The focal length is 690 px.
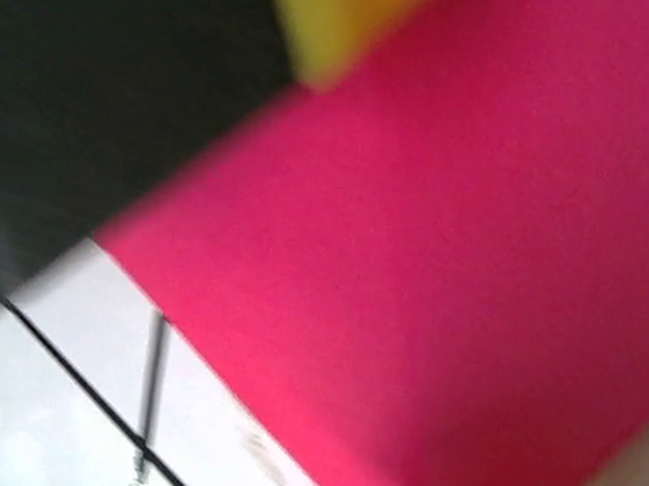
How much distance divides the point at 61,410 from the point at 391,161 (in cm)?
13.9

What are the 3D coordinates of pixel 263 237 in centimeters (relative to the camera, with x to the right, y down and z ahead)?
(-1.1, -0.1, 12.1)

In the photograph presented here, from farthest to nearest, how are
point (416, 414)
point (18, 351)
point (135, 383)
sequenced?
point (18, 351)
point (135, 383)
point (416, 414)

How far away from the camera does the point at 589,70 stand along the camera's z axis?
80 mm

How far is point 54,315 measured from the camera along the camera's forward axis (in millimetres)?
183

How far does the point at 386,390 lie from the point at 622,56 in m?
0.06

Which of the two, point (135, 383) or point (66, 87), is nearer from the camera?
point (66, 87)

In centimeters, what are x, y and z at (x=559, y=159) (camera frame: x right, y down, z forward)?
(2.8, -1.0, 8.4)

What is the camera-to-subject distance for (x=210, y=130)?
0.196 feet

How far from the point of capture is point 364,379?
0.11 metres

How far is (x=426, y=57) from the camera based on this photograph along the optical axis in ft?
0.30

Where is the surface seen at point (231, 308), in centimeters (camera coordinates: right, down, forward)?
(-1.8, 1.3, 13.0)

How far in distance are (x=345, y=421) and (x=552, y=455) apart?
36 mm

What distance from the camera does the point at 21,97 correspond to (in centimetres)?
5.5

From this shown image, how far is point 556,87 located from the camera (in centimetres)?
8.3

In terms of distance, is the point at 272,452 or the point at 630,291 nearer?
the point at 630,291

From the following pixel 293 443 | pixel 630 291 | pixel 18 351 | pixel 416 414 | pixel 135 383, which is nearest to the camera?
pixel 630 291

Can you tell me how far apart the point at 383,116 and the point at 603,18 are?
31 mm

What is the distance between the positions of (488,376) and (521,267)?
0.02 meters

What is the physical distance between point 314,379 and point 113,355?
0.07 metres

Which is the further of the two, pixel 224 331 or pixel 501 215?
pixel 224 331

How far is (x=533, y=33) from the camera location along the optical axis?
83 millimetres

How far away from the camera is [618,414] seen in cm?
8.4
